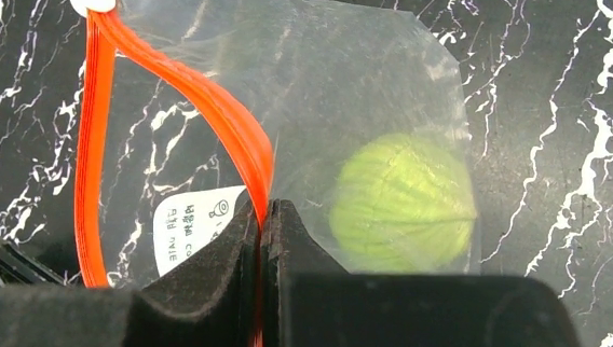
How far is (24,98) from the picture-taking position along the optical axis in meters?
0.489

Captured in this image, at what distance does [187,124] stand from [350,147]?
15.6 centimetres

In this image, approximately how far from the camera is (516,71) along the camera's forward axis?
35.8cm

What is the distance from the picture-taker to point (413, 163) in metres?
0.372

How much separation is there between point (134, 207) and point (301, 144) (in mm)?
176

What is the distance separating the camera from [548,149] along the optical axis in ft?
1.144

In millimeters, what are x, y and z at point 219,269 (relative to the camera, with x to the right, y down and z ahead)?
(-17, 18, 90)

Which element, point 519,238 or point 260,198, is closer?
point 260,198

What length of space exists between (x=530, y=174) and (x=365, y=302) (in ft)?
1.168

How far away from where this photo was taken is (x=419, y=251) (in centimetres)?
36.6

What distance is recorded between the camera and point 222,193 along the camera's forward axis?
41.9cm

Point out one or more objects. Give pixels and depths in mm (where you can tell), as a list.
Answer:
- black marbled tabletop (587, 53): 345 mm
- stiffer red-orange zipper strip (95, 128)
- round green cabbage (400, 202): 372 mm
- white label (193, 225)

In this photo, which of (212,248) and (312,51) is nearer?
(212,248)

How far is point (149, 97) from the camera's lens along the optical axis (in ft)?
1.462

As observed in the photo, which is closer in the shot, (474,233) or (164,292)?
(164,292)

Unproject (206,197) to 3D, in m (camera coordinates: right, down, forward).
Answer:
(-0.091, 0.022, 0.422)

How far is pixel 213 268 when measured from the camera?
90 millimetres

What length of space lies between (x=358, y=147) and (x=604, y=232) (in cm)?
18.5
